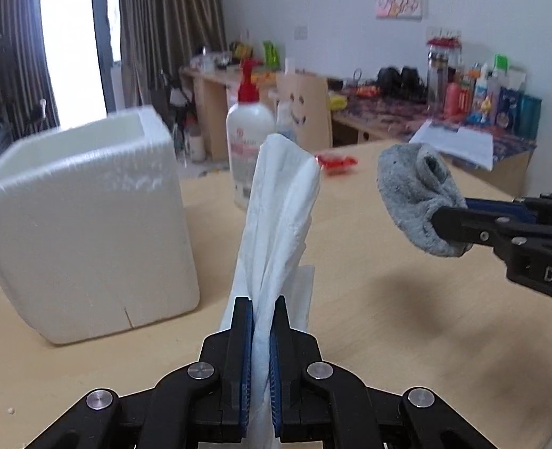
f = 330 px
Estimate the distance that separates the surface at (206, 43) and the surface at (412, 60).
roughly 261.4cm
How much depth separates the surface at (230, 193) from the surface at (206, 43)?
roughly 261.1cm
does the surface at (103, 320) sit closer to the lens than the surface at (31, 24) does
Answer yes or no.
yes
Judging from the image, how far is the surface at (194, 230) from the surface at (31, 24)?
roughly 358.9cm
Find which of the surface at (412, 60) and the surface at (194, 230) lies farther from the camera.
the surface at (412, 60)
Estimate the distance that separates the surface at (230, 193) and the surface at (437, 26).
roughly 118.5cm
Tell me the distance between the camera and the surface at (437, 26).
roughly 104.1cm
